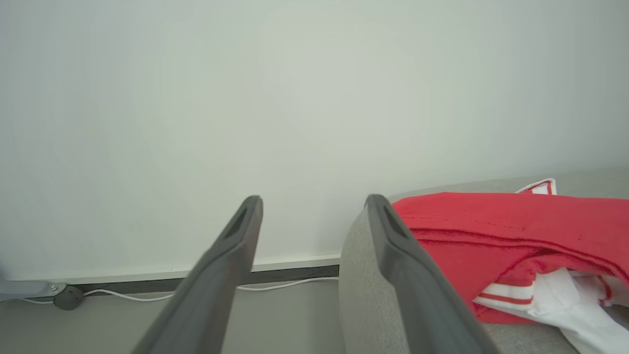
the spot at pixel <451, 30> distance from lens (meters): 0.418
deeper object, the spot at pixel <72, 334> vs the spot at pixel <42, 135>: spot at pixel <72, 334>
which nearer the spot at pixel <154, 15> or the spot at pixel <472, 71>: spot at pixel <154, 15>
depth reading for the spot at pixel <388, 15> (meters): 0.403
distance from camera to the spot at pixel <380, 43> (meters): 0.421
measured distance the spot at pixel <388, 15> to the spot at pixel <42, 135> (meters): 0.611
